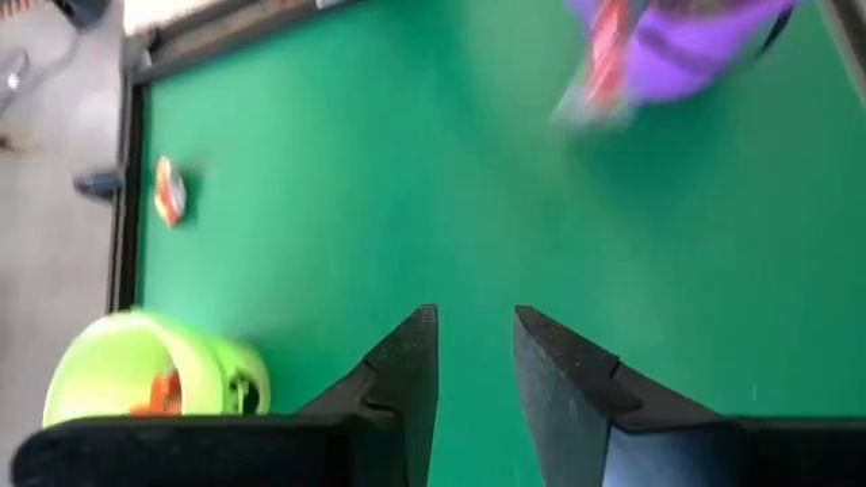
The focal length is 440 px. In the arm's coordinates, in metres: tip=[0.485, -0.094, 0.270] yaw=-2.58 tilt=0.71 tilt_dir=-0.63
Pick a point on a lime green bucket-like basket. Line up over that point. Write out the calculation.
Lime green bucket-like basket: pixel (137, 344)
Where the gripper would land: (549, 366)
Error right in the image ≈ -0.351 m
Error up in the image ≈ 0.019 m
Image right, in the arm's axes = (cos(yaw), sin(yaw)) = (cos(-2.58), sin(-2.58)) = (-0.846, -0.533)
Image up, in the arm's axes = (-sin(yaw), cos(yaw)) = (0.533, -0.846)
Move = error right × image right + error up × image up = -0.351 × (-0.846, -0.533) + 0.019 × (0.533, -0.846) = (0.307, 0.171) m
Goal = tip + move = (0.485, -0.094) + (0.307, 0.171) = (0.792, 0.077) m
Distance to move = √(0.307² + 0.171²) = 0.351 m
Lined up to begin with (within 0.02 m)? 0.351 ≥ 0.02, so no
